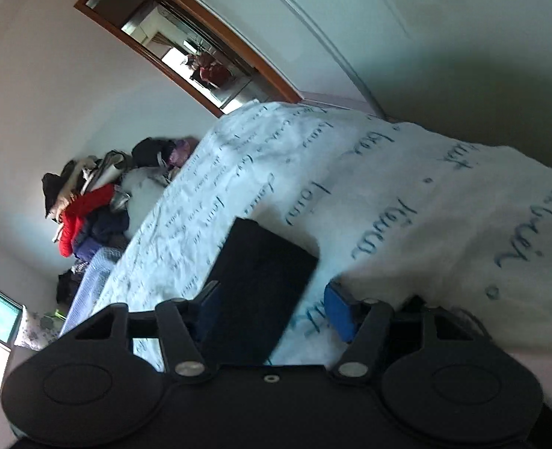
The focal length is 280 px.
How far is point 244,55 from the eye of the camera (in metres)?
1.259

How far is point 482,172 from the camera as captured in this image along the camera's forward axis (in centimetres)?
10.3

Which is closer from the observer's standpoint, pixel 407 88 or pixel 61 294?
pixel 407 88

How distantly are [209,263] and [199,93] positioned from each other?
2.415 metres

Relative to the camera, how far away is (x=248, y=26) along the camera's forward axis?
96.6 cm

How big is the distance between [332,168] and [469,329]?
0.475 ft

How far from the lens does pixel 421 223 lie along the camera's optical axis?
0.389 feet

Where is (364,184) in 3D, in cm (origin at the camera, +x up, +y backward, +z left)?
(2.4, -16.0, -5.3)

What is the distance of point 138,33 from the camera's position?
275.8 cm

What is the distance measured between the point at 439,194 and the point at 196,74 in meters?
4.212

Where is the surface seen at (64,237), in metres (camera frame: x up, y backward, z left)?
(-0.097, -1.729, 1.678)

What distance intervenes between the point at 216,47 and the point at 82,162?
2.456m

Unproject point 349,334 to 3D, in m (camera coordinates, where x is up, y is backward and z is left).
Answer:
(-0.042, -0.098, -0.028)

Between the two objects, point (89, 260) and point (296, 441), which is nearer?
point (296, 441)

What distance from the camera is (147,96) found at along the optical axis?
207.8cm

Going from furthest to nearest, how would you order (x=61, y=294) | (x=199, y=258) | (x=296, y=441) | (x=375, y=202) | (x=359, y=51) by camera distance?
1. (x=61, y=294)
2. (x=359, y=51)
3. (x=199, y=258)
4. (x=375, y=202)
5. (x=296, y=441)

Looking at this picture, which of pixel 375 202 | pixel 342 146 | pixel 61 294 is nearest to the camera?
pixel 375 202

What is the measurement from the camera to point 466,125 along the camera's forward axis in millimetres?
463

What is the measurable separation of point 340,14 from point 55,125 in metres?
2.626

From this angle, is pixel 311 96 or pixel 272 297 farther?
pixel 311 96

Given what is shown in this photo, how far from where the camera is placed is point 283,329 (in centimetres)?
15.1

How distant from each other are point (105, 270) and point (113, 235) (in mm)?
898

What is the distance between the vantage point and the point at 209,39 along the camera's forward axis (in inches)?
124.49
